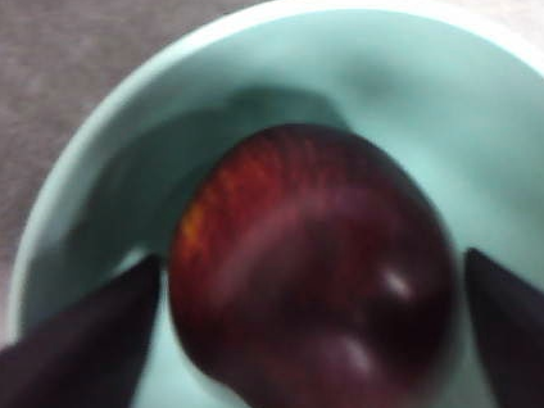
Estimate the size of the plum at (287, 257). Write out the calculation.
Real size: about 5.3 cm
Edge pixels: (197, 191), (434, 367)
Size in the image = sqrt((434 - 197)^2 + (367 - 191)^2) = 295 px
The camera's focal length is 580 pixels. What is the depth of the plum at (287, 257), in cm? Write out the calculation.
Distance = focal length * real size / size in the image = 580 * 5.3 / 295 = 10.4 cm
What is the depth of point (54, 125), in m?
0.15
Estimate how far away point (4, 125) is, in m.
0.15
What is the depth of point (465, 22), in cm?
10.6
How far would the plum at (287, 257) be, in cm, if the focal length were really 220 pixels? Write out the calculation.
Distance = focal length * real size / size in the image = 220 * 5.3 / 295 = 4.0 cm
